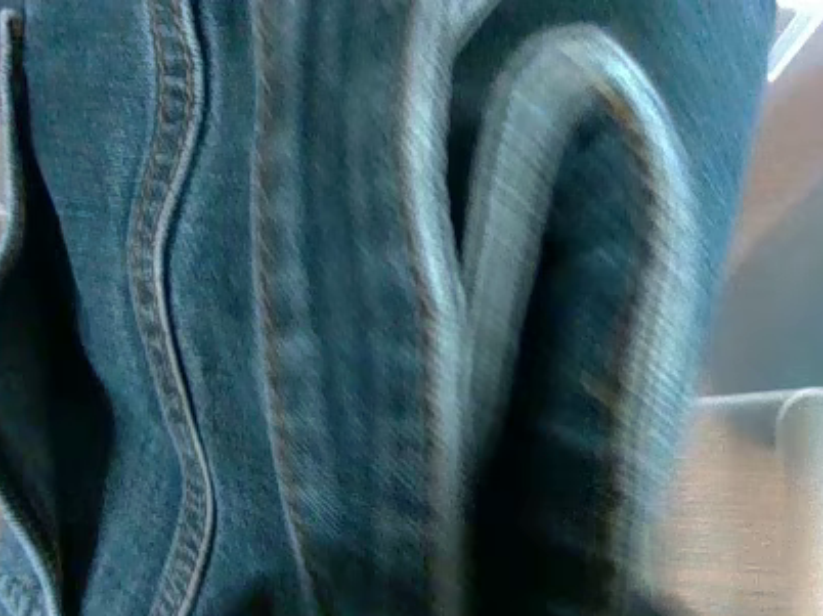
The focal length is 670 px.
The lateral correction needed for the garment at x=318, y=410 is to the left.
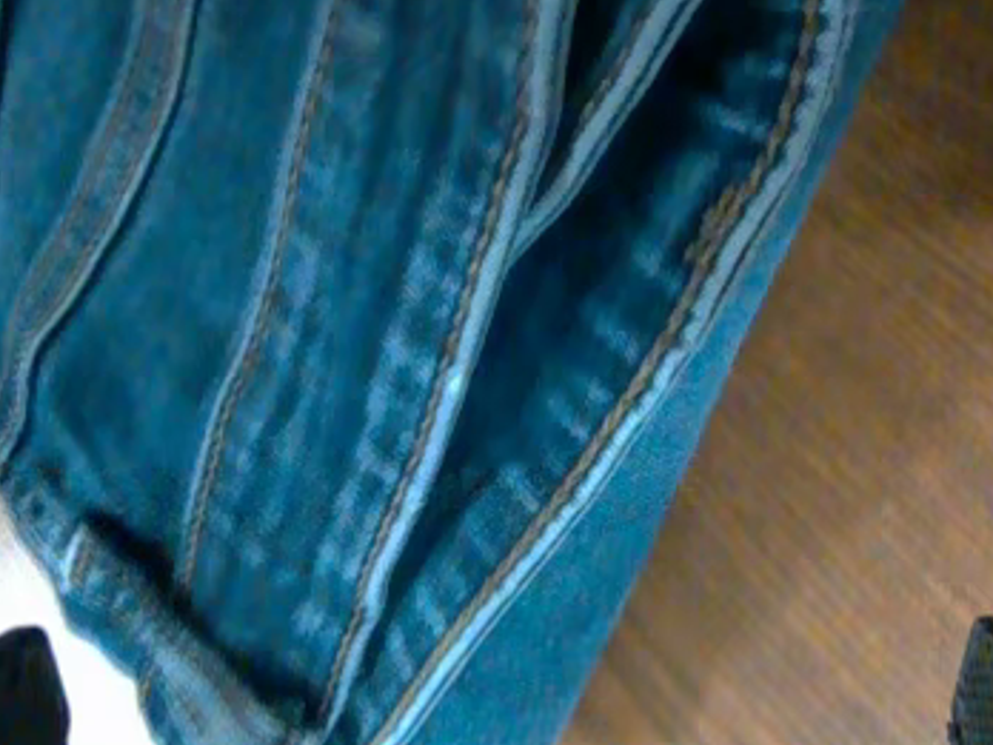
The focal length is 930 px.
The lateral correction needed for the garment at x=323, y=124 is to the left.
